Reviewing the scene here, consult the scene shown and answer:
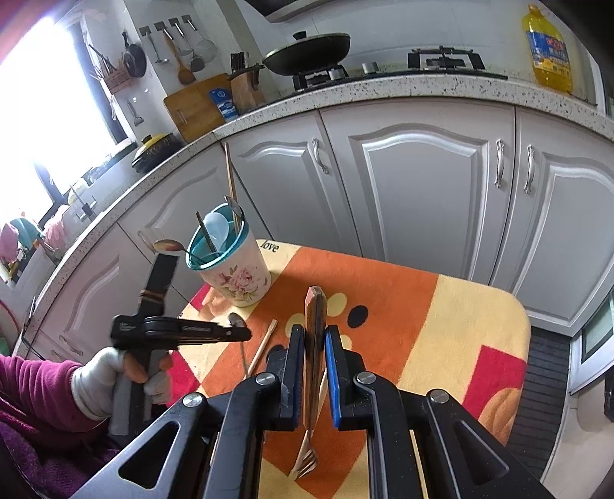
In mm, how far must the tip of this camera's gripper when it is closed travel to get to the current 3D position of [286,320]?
234

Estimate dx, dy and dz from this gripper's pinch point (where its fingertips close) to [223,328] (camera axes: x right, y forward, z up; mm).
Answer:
(-104, 138, -32)

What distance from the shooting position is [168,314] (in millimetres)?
752

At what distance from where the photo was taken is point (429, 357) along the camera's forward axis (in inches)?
9.60

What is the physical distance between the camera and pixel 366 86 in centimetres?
35.4

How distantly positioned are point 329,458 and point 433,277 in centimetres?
27.9

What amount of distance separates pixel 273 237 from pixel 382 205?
598 millimetres

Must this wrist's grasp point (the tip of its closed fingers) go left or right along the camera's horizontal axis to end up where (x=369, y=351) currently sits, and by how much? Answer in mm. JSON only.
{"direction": "right", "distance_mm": 75}

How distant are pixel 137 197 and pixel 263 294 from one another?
1.774ft

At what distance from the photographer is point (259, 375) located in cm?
8.3

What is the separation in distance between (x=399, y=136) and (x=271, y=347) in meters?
0.487

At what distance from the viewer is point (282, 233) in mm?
1017

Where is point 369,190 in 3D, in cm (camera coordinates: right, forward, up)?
(16.3, 59.4, 21.8)

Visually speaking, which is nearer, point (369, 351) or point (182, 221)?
point (369, 351)

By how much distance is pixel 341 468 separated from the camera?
189 mm

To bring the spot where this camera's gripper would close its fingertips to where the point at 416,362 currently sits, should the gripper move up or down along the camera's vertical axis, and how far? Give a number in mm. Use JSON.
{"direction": "down", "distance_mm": 71}

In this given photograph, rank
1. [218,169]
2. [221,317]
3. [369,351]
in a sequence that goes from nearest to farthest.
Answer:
[369,351] < [221,317] < [218,169]

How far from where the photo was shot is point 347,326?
315mm

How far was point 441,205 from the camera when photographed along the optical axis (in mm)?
494

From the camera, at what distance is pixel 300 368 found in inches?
3.54

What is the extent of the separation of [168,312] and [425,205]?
89.6 centimetres

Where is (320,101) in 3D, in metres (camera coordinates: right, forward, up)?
(0.026, 0.434, 0.388)

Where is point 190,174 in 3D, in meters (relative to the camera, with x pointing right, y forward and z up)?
(-0.412, 0.700, 0.341)

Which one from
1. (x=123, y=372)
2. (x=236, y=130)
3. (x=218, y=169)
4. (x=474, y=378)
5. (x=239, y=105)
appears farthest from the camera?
(x=239, y=105)

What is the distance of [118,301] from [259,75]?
1.209 metres

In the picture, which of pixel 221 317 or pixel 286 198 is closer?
pixel 221 317

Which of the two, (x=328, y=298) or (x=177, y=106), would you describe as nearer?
(x=328, y=298)
